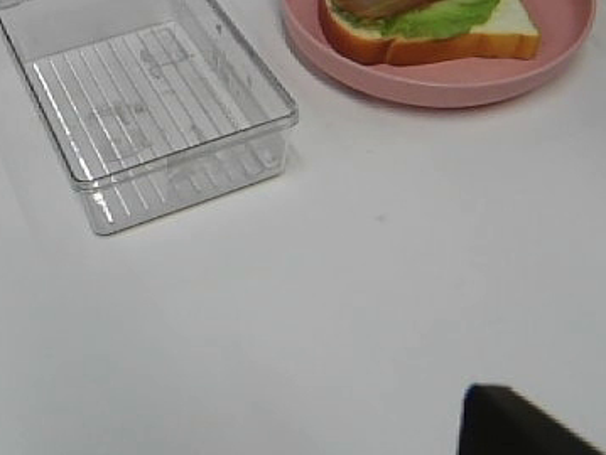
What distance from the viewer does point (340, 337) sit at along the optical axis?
428 millimetres

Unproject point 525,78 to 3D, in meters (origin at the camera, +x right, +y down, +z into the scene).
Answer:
(0.134, -0.091, 0.528)

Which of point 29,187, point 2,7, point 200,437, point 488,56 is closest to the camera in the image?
point 200,437

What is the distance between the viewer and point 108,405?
0.395 meters

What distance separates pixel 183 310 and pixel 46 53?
0.789 feet

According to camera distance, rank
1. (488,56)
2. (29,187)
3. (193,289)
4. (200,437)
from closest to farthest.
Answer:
(200,437), (193,289), (29,187), (488,56)

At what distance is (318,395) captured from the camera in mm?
406

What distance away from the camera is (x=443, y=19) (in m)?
0.562

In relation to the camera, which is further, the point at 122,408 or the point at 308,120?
the point at 308,120

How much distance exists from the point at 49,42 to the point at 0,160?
10.8 centimetres

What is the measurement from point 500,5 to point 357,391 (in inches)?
11.85

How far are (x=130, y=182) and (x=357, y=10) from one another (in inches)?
8.26

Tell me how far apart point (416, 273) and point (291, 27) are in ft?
0.677

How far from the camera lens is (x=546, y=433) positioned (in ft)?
0.341

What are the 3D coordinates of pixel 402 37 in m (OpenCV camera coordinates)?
(0.064, -0.124, 0.553)

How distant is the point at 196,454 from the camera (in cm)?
38.2

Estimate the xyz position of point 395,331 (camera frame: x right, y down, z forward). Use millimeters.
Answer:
(47, 53, 432)

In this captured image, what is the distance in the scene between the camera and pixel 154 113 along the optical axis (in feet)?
1.747

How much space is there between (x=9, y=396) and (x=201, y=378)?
0.094 meters

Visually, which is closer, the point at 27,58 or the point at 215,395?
the point at 215,395

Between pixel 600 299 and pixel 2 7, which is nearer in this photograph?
pixel 600 299

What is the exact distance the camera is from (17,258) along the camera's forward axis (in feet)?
1.477

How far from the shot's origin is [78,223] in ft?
1.542
